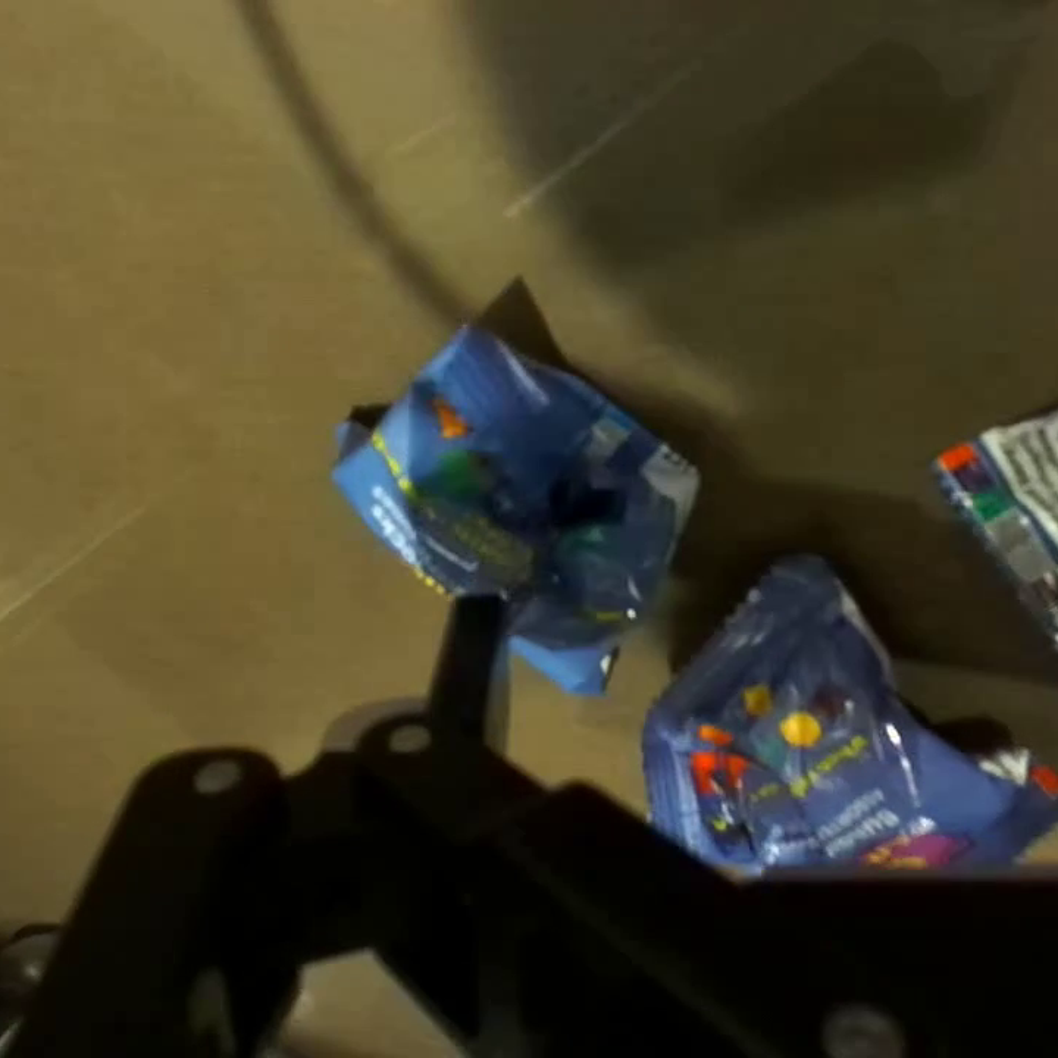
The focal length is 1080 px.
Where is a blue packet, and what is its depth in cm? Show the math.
Pixel: (515, 487)
Edges: (399, 399), (653, 597)
Span in pixels = √((653 - 399)² + (597 - 399)²) = 322 px
Real span ≈ 5.1 cm
Distance = focal length · real span / span in pixels = 1080 · 5.1 / 322 = 17.1 cm
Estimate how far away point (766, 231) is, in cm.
15.0
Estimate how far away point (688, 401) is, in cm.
17.2
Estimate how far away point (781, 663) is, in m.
0.169
